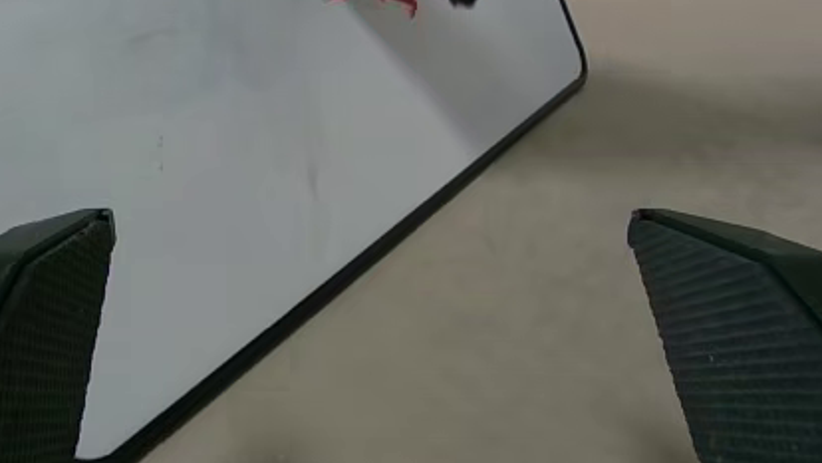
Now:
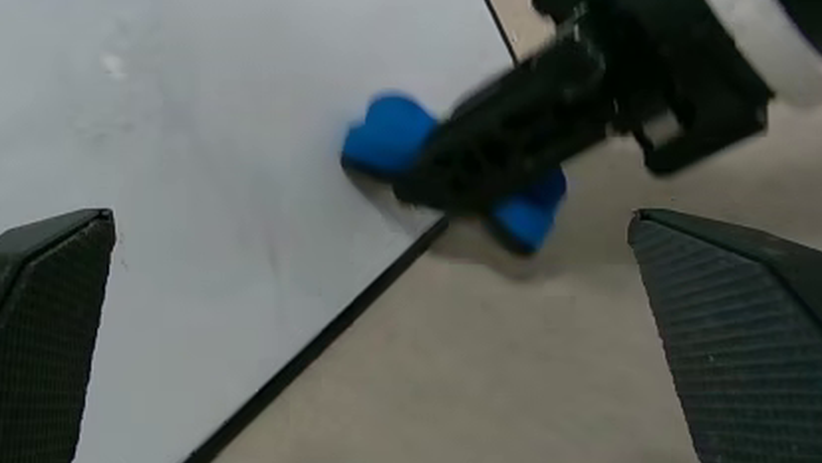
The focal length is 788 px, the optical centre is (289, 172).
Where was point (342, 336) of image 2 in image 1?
[381, 262]
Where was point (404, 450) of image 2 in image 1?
[448, 373]
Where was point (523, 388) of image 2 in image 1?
[574, 319]
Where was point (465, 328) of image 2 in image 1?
[512, 260]
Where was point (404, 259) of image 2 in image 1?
[446, 191]
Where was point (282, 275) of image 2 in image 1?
[323, 192]
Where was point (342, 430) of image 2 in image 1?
[382, 351]
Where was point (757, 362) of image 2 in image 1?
on the gripper
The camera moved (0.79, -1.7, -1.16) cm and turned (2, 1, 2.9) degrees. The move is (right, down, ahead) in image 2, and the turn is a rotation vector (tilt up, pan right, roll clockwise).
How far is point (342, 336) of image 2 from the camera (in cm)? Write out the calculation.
In image 1: (381, 262)
Lens distortion: small
Without the rotation = (381, 262) rotated by (-2, -1, -2.9) degrees = (373, 285)
Parallax in y = 285 - 336 = -51 px
Pixels from centre = 285 - 172 = 113 px
Depth = (focal length * move down - pixels from centre * move ahead) / parallax = (788 * (-1.7) - 113 * (-1.16)) / (-51) = (-1339.6 - (-131.08)) / (-51) = -1208.52 / (-51) = 23.7 cm
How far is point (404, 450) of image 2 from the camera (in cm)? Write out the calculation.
In image 1: (448, 373)
Lens distortion: small
Without the rotation = (448, 373) rotated by (-2, -1, -2.9) degrees = (446, 394)
Parallax in y = 394 - 450 = -56 px
Pixels from centre = 394 - 172 = 222 px
Depth = (focal length * move down - pixels from centre * move ahead) / parallax = (788 * (-1.7) - 222 * (-1.16)) / (-56) = (-1339.6 - (-257.52)) / (-56) = -1082.08 / (-56) = 19.3 cm
